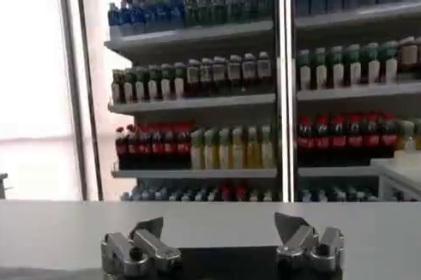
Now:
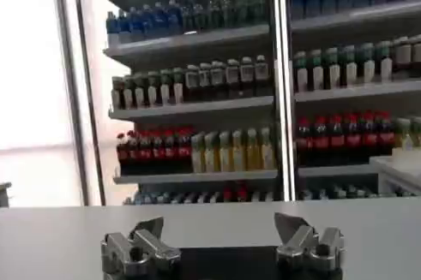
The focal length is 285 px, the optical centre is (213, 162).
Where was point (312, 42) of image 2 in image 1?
[316, 40]
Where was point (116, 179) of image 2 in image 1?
[114, 173]
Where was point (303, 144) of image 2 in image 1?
[304, 143]
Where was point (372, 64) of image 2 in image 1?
[377, 64]
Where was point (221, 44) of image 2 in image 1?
[224, 40]
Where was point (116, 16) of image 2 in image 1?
[118, 8]
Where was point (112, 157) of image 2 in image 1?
[111, 151]
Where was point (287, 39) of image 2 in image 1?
[291, 37]
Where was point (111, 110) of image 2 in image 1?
[111, 104]
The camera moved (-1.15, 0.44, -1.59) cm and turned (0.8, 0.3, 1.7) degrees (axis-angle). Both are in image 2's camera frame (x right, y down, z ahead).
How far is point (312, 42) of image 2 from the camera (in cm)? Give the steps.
Match in image 1: (316, 40)
Lens distortion: small
Without the rotation = (316, 40) rotated by (-0.8, -0.3, -1.7) degrees = (310, 42)
Disparity in x = 310 − 312 = -2 px, too small to triangulate
Depth ≈ 150.4 cm
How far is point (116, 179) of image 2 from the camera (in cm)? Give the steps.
Match in image 1: (114, 173)
Lens distortion: small
Without the rotation = (114, 173) rotated by (-0.8, -0.3, -1.7) degrees = (113, 180)
Disparity in x = 113 − 116 = -3 px, too small to triangulate
Depth ≈ 157.3 cm
